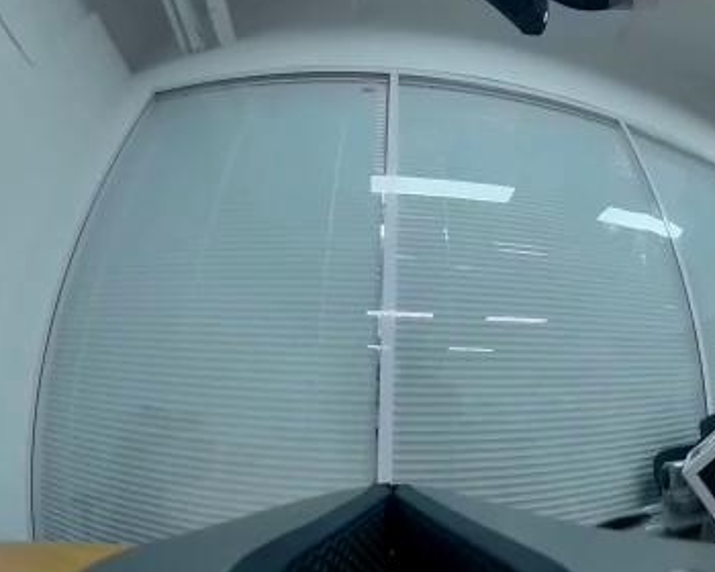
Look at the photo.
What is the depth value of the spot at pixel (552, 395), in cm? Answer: 64.9
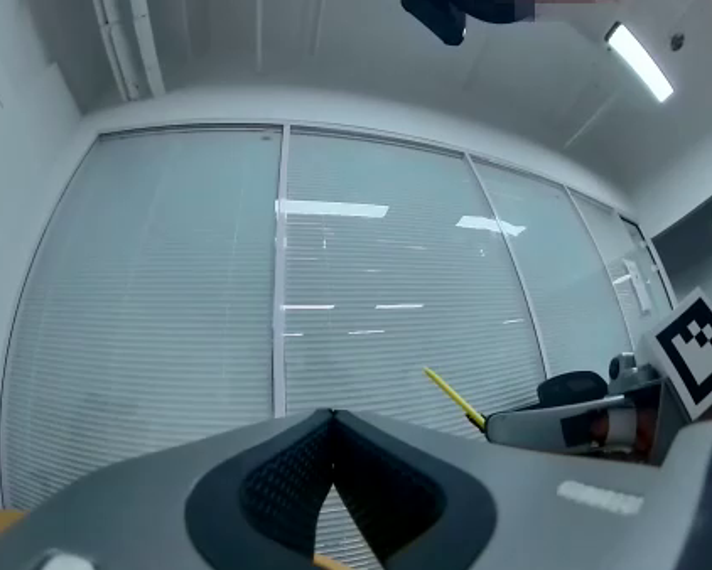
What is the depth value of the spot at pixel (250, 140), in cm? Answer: 106.0
